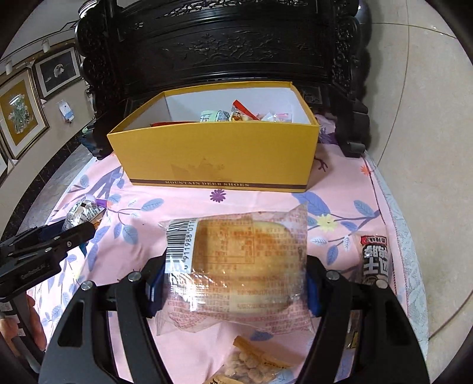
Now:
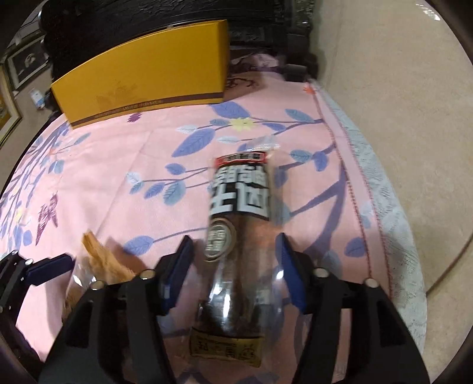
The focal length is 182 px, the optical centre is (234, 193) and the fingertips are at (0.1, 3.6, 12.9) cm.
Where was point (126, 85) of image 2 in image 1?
[212, 164]
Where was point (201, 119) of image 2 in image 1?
[292, 214]
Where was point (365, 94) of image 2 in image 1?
[414, 187]
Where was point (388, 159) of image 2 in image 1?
[420, 246]
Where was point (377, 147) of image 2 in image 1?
[414, 235]
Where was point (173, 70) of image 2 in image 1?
[267, 162]
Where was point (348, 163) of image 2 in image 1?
[394, 254]
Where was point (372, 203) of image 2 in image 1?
[406, 285]
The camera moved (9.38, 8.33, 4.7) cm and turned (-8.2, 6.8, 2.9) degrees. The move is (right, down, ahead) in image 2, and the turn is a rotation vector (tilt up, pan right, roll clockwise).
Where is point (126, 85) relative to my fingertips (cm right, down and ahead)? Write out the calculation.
In image 1: (212, 164)
Lens distortion: too large to triangulate
Estimated depth ≈ 19.6 cm
Right of the camera ≈ -15.8 cm
Down from the camera ≈ -15.8 cm
From the fingertips = (right, down, depth) - fingertips = (-15.8, -15.8, 19.6) - (0.1, 3.6, 12.9) = (-15.9, -19.4, 6.7) cm
Would closing now pinch that exact spot? no
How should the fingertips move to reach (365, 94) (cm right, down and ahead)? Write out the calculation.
In image 1: (414, 187)
Lens distortion: too large to triangulate
Estimated depth ≈ 17.2 cm
Right of the camera ≈ 17.8 cm
Down from the camera ≈ -13.5 cm
From the fingertips = (right, down, depth) - fingertips = (17.8, -13.5, 17.2) - (0.1, 3.6, 12.9) = (17.7, -17.1, 4.3) cm
Would closing now pinch that exact spot? no
